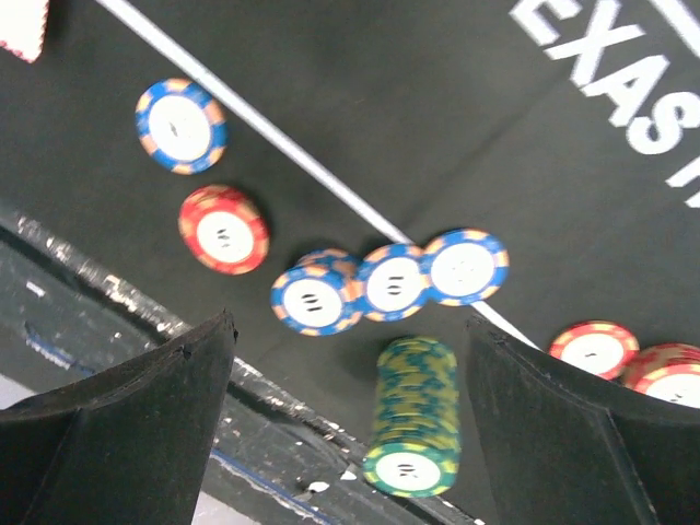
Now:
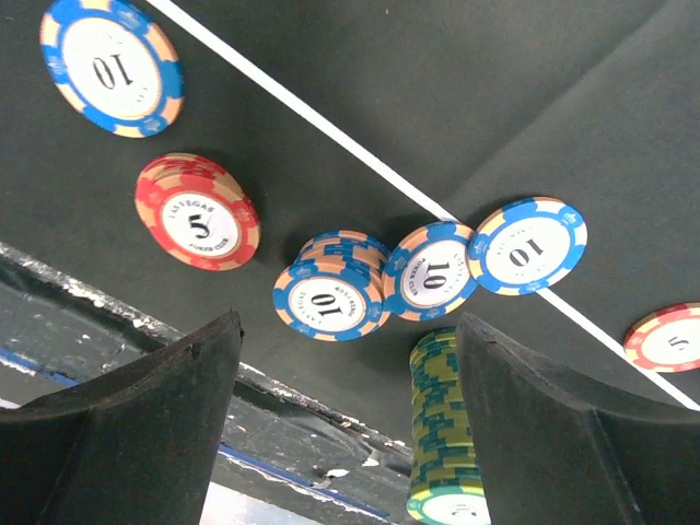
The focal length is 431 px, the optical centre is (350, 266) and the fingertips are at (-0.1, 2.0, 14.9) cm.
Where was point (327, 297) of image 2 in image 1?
[312, 297]
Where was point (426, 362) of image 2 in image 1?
[390, 361]
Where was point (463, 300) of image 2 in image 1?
[417, 307]
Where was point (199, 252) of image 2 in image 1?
[221, 258]
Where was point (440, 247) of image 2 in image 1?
[396, 262]
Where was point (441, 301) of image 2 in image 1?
[399, 306]
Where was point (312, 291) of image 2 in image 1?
[301, 291]
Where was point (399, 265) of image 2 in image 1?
[366, 273]
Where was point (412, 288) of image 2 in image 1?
[377, 293]
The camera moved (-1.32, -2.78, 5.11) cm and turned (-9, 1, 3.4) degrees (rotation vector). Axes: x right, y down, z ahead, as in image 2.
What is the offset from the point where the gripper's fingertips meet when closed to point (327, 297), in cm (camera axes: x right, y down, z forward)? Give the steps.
Match in image 1: (312, 297)
Lens distortion: small
With the camera's turn undone = (312, 297) rotated by (9, -1, -3.4) degrees = (304, 232)
Shift in y = 232 - 297 = -65 px
Pixels from centre = 232 - 266 = -34 px
Depth = (focal length · move down - pixels from centre · move ahead) / shift = (431 · (-2.78) - (-34) · 5.11) / (-65) = (-1198.18 - (-173.74)) / (-65) = -1024.44 / (-65) = 15.8 cm
Right of the camera = (x - centre x) · depth / focal length = (327 - 350) · 15.8 / 431 = -0.8 cm
Down from the camera = (y - centre y) · depth / focal length = (297 - 266) · 15.8 / 431 = 1.1 cm
Offset = (right, down, depth) - fingertips = (-0.8, 1.1, 15.8) - (-0.1, 2.0, 14.9) = (-0.7, -0.9, 0.9) cm
Would closing now pinch that exact spot? maybe
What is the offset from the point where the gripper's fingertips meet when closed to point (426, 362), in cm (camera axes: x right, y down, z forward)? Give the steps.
Match in image 1: (390, 361)
Lens distortion: small
With the camera's turn undone = (390, 361) rotated by (9, -1, -3.4) degrees = (385, 290)
Shift in y = 290 - 362 = -72 px
Pixels from centre = 290 - 266 = 24 px
Depth = (focal length · move down - pixels from centre · move ahead) / shift = (431 · (-2.78) - 24 · 5.11) / (-72) = (-1198.18 - 122.64) / (-72) = -1320.82 / (-72) = 18.3 cm
Right of the camera = (x - centre x) · depth / focal length = (426 - 350) · 18.3 / 431 = 3.2 cm
Down from the camera = (y - centre y) · depth / focal length = (362 - 266) · 18.3 / 431 = 4.1 cm
Offset = (right, down, depth) - fingertips = (3.2, 4.1, 18.3) - (-0.1, 2.0, 14.9) = (3.3, 2.1, 3.4) cm
Would closing now pinch that exact spot? no
